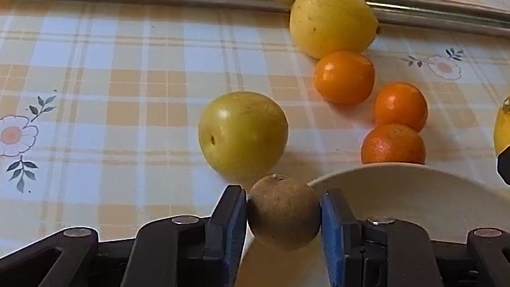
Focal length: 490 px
Is it true that the yellow-green fruit at <331, 18> is closer to the camera than the small brown fruit at <283, 207>? no
Placing cropped thumbnails of the round yellow fruit at <243, 131> and the yellow-green fruit at <331, 18> side by side in their original left-to-right order, which would be at the right end, the yellow-green fruit at <331, 18> or the round yellow fruit at <243, 131>? the yellow-green fruit
Discarding the one that sits lower in the picture, which of the yellow-green fruit at <331, 18> or the round yellow fruit at <243, 131> is kept? the yellow-green fruit
